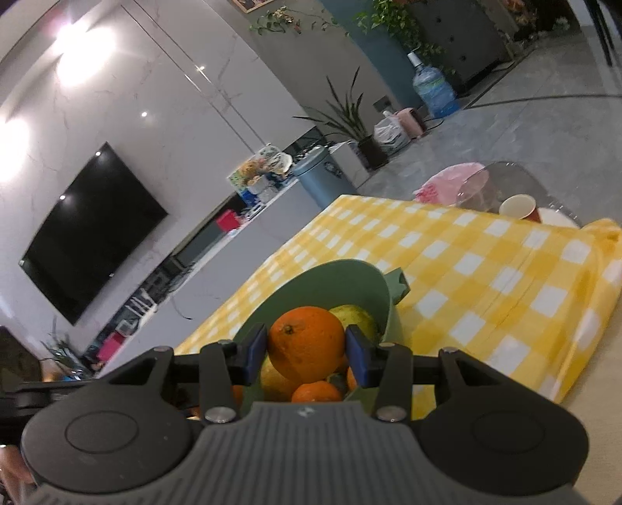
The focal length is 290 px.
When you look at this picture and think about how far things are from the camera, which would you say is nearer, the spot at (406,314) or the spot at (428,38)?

the spot at (406,314)

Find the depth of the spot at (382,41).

1.90 meters

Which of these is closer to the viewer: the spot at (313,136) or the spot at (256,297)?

the spot at (256,297)

